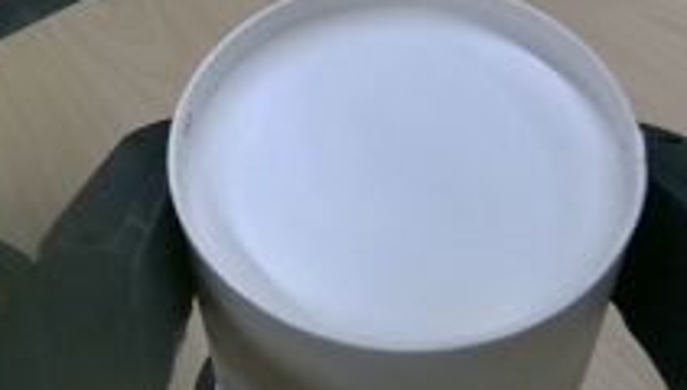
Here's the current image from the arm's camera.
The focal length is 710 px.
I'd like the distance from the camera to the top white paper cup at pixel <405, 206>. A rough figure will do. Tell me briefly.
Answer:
It's 8 cm away.
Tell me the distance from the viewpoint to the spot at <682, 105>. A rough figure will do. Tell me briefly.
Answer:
Approximately 36 cm.
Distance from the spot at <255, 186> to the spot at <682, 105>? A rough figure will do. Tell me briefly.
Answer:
Around 34 cm.
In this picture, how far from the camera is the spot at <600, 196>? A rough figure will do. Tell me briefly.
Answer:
8 cm, roughly.
